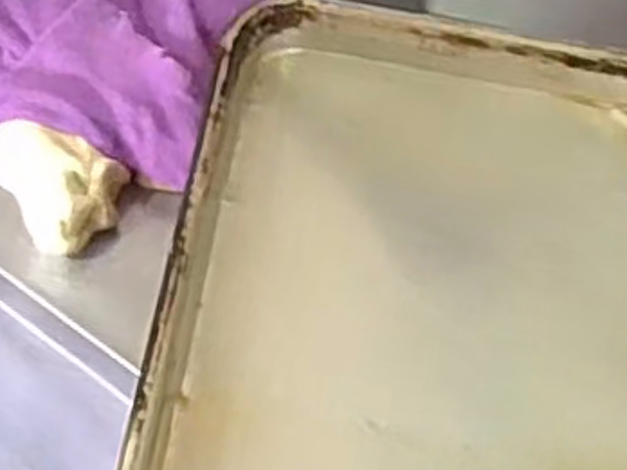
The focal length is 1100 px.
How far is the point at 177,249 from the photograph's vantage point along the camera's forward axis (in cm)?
43.4

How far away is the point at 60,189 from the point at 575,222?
25.8cm

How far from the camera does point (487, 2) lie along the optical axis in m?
0.619

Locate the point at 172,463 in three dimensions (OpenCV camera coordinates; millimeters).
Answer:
(-54, 87, 415)

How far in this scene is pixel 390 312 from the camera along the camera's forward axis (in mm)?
518

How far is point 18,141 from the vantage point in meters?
0.567

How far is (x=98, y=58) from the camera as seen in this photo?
1.947ft

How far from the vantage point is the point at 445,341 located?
522 mm

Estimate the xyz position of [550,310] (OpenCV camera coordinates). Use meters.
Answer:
(0.112, 0.036, 0.530)

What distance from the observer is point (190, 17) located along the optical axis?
0.604 m

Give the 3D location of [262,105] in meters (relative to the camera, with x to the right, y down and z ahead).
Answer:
(-0.025, -0.061, 0.511)

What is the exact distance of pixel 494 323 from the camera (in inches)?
20.73

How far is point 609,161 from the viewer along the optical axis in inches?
21.15
